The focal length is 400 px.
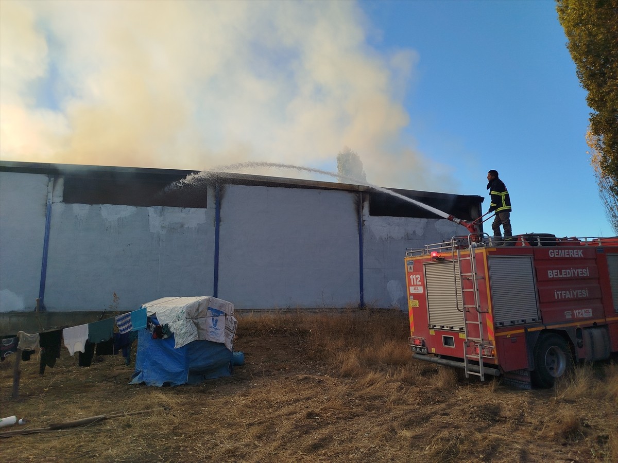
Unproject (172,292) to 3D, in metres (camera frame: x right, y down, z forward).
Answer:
(-4.64, 2.08, 13.52)

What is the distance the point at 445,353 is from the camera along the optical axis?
7.59 meters

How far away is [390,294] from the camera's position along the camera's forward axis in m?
15.8

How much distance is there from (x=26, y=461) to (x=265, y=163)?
10496 millimetres

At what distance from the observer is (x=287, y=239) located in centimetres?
1476

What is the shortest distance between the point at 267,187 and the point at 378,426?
10609mm

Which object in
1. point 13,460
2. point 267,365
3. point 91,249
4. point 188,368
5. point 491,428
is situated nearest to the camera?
point 13,460

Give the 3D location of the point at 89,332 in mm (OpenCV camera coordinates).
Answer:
(-4419, 2036, 7977)

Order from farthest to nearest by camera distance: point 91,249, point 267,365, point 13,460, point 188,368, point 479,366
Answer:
point 91,249, point 267,365, point 188,368, point 479,366, point 13,460

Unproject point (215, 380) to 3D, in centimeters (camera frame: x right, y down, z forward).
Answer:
(-198, 316, 837)

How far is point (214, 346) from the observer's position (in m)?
8.48

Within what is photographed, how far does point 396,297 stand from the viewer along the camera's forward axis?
52.1 ft

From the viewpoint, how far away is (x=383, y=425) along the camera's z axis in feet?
17.6

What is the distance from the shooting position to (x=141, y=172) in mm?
13562

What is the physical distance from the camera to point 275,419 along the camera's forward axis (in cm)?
573

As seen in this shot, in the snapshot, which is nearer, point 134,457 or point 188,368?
point 134,457

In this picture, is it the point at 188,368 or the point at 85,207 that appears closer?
the point at 188,368

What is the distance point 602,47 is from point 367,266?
31.7 ft

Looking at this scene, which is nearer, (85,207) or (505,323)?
(505,323)

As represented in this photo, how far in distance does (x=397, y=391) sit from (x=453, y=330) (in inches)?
61.5

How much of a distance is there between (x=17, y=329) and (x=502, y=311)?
13.6m

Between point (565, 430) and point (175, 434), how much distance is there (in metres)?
4.99

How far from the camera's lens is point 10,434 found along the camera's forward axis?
16.8 feet
